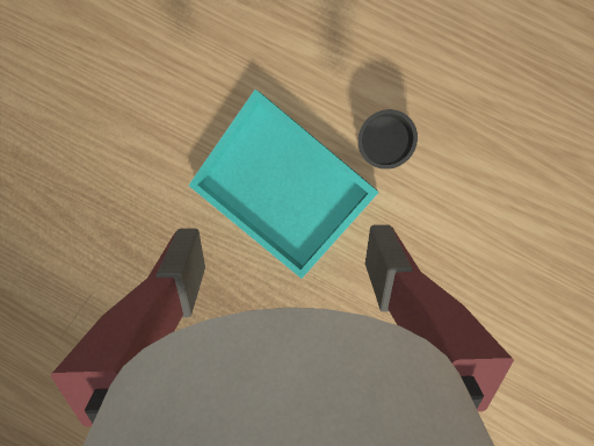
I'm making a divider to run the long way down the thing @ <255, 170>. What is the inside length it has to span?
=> 8.2 cm
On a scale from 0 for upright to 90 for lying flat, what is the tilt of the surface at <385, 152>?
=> 90°
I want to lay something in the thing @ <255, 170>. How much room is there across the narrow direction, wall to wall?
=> 6.2 cm
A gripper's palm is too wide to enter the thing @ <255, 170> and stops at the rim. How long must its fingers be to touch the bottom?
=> 0.8 cm
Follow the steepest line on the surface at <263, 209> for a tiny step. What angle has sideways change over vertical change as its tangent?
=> 90°
